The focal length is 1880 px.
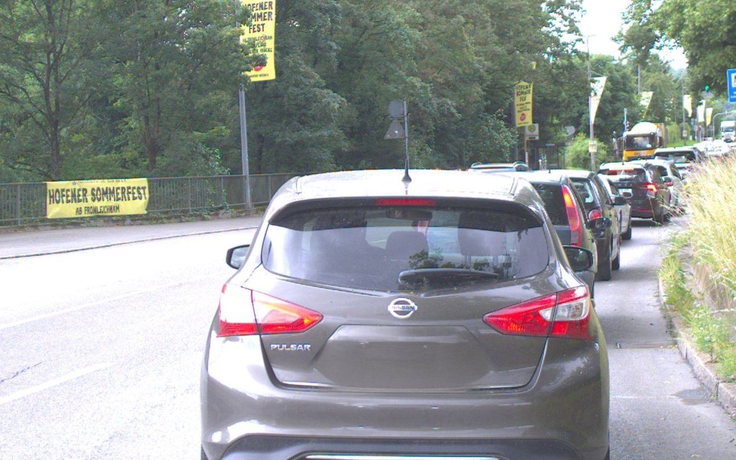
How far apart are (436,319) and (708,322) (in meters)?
8.79

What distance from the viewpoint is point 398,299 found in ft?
25.2

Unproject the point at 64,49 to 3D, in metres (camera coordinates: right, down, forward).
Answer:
(-8.35, -4.94, 51.52)

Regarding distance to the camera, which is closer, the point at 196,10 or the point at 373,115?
the point at 196,10

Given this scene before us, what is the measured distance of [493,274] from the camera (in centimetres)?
776

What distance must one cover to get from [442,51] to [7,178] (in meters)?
32.7

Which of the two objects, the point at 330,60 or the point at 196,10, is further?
the point at 330,60

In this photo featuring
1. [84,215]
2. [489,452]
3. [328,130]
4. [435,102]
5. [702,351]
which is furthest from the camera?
[435,102]

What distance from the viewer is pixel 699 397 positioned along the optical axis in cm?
1282

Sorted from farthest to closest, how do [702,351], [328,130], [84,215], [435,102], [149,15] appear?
[435,102] → [328,130] → [149,15] → [84,215] → [702,351]

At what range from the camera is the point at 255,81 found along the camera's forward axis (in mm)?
52200

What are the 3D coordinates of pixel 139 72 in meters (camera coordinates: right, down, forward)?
(-6.35, -4.35, 51.97)

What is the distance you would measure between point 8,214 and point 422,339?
37.3m

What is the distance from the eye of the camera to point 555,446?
7.52 meters

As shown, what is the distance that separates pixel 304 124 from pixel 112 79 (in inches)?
471

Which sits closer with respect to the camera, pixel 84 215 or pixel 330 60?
pixel 84 215

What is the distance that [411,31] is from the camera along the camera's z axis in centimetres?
6572

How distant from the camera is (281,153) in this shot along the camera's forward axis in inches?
2438

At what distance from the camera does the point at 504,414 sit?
24.6 feet

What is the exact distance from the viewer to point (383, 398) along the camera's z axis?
7.61m

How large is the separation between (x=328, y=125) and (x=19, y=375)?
5167 centimetres

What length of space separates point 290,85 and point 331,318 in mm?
53129

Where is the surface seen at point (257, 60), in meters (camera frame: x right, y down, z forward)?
(-3.04, -4.63, 51.50)
